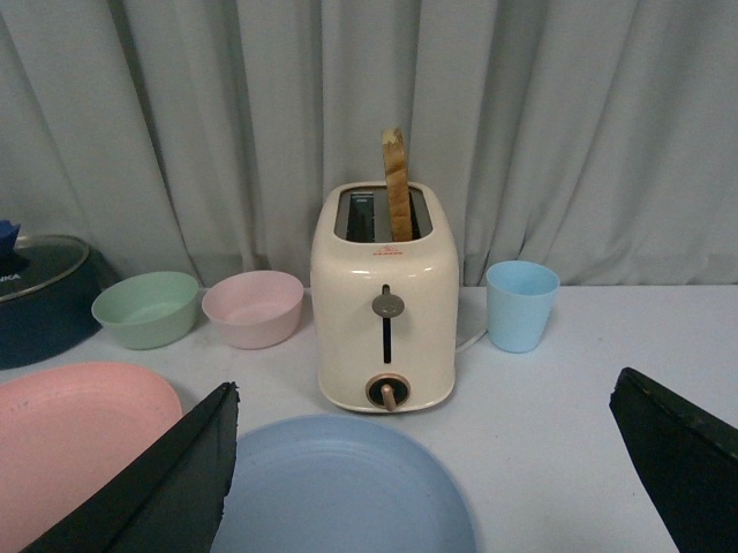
Operator: To centre the blue cup in the photo, should the blue cup be slid right or left, as seen from the camera?
Robot: left
Operator: Which side of the pink plate at [75, 421] would you tap to send it away from the middle of the picture, left or right?
Robot: right
Operator: Would pushing the blue cup toward the gripper mean moving it leftward in the camera's view?
Robot: yes
